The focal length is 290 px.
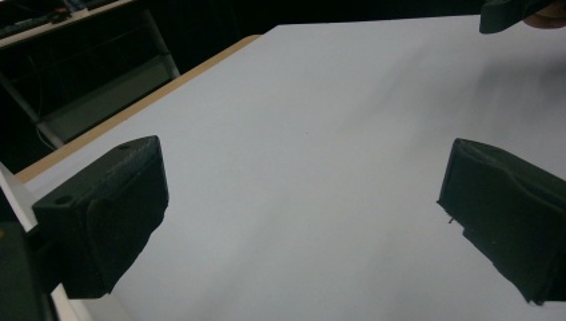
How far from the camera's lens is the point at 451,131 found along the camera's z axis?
0.853 ft

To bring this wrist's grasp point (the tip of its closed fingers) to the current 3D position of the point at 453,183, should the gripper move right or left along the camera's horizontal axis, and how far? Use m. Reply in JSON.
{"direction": "right", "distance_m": 0.040}

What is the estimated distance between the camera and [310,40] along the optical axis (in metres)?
0.53

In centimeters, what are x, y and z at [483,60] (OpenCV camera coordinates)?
(24.2, -12.0, 34.6)

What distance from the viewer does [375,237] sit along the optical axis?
195mm

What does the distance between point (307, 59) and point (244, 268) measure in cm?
36.0

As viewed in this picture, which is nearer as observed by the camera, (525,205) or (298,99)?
(525,205)

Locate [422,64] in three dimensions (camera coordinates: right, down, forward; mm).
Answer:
(179, -122, 369)

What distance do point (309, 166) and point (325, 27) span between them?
0.41m

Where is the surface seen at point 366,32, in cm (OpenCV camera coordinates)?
(14.5, -22.2, 50.0)

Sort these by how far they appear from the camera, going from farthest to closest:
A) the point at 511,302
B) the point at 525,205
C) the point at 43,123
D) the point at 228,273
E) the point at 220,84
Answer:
the point at 43,123 → the point at 220,84 → the point at 228,273 → the point at 511,302 → the point at 525,205

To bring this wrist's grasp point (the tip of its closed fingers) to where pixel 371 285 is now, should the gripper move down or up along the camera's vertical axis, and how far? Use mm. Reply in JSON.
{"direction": "down", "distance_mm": 72}

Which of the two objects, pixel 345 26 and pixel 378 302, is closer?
pixel 378 302

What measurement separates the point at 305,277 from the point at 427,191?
11.1 centimetres

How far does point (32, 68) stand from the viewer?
4.805ft

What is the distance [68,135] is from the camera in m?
1.50

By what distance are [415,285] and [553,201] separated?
127 mm

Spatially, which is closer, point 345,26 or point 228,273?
point 228,273

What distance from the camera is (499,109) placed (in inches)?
10.65

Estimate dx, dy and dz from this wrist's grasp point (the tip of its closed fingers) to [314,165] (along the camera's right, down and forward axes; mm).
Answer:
(19, 2, 154)

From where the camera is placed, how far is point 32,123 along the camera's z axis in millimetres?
1356

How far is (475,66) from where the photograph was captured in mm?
339

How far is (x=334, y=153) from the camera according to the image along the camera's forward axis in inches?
10.73

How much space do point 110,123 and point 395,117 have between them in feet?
1.50

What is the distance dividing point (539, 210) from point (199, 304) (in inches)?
7.27

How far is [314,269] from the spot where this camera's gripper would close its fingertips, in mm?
102

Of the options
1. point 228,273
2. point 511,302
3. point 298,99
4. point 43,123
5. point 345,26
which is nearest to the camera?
point 511,302
